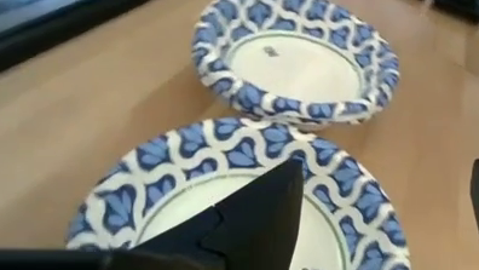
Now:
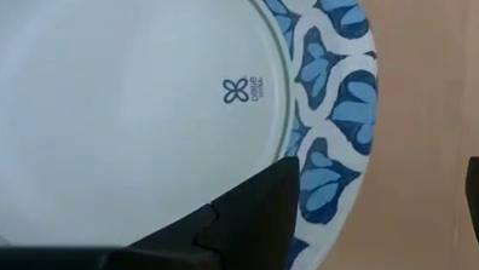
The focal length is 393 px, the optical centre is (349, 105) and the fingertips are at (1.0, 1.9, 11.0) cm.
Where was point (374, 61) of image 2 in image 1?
[409, 262]
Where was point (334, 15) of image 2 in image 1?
[390, 233]
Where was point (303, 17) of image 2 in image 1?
[366, 236]
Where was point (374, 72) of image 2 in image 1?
[409, 267]
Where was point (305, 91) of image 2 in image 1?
out of view
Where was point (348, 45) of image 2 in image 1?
[396, 250]
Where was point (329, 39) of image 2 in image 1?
[385, 246]
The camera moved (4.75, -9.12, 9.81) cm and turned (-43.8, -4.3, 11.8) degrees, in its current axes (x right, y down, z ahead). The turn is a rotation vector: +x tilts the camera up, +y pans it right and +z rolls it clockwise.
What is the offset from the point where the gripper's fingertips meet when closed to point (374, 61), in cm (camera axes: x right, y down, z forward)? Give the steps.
Same point in image 1: (409, 262)
Lens distortion: small
Without the rotation = (409, 262) rotated by (43.8, 4.3, -11.8) degrees = (441, -72)
Parallax in y = -72 - 61 = -133 px
Pixels from centre = -72 - 105 = -177 px
Depth = (focal length · move down - pixels from centre · move ahead) / parallax = (393 · (-9.12) - (-177) · 9.81) / (-133) = (-3584.16 - (-1736.37)) / (-133) = -1847.79 / (-133) = 13.9 cm
Right of the camera = (x - centre x) · depth / focal length = (374 - 349) · 13.9 / 393 = 0.9 cm
Down from the camera = (y - centre y) · depth / focal length = (61 - 105) · 13.9 / 393 = -1.6 cm
Offset = (right, down, depth) - fingertips = (0.9, -1.6, 13.9) - (1.0, 1.9, 11.0) = (-0.1, -3.5, 2.9) cm
Is that point where the fingertips would close? no
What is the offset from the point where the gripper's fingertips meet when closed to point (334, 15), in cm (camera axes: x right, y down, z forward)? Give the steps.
Same point in image 1: (390, 233)
Lens distortion: small
Without the rotation = (390, 233) rotated by (43.8, 4.3, -11.8) degrees = (418, -99)
Parallax in y = -99 - 15 = -114 px
Pixels from centre = -99 - 105 = -204 px
Depth = (focal length · move down - pixels from centre · move ahead) / parallax = (393 · (-9.12) - (-204) · 9.81) / (-114) = (-3584.16 - (-2001.24)) / (-114) = -1582.92 / (-114) = 13.9 cm
Right of the camera = (x - centre x) · depth / focal length = (334 - 349) · 13.9 / 393 = -0.5 cm
Down from the camera = (y - centre y) · depth / focal length = (15 - 105) · 13.9 / 393 = -3.2 cm
Offset = (right, down, depth) - fingertips = (-0.5, -3.2, 13.9) - (1.0, 1.9, 11.0) = (-1.5, -5.1, 2.9) cm
Is that point where the fingertips would close? no
